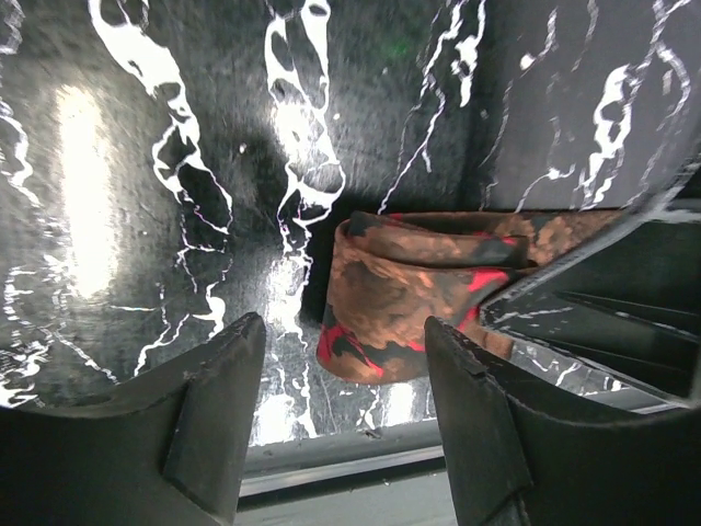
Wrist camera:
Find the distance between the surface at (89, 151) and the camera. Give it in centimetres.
Looks like 14.8 cm.
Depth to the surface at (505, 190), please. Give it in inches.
8.3 in.
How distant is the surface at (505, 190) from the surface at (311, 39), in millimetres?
Roughly 115 mm.
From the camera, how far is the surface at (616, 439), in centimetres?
Close to 4.5 cm.
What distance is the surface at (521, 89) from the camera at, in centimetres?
It's 19.4 cm away.
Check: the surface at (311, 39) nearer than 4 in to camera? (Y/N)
N
